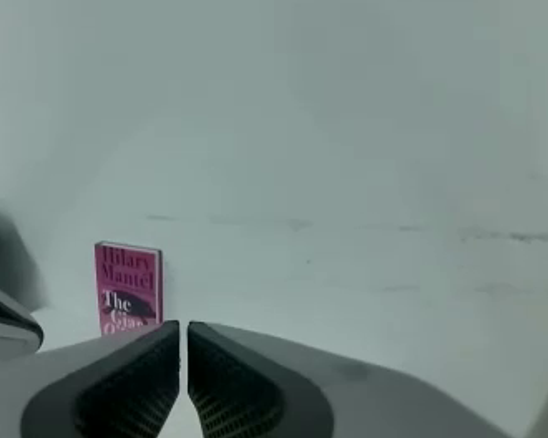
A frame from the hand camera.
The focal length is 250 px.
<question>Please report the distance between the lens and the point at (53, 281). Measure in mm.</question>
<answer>Its depth is about 517 mm.</answer>
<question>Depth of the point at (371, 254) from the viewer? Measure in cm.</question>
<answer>Close to 46.5 cm.</answer>
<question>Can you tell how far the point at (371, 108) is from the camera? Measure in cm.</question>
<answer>I'd say 42.8 cm.</answer>
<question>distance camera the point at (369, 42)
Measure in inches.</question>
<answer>Close to 16.1 in.</answer>
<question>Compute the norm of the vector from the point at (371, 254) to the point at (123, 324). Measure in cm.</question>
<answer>I'd say 54.1 cm.</answer>
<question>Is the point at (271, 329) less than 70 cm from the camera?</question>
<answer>Yes</answer>
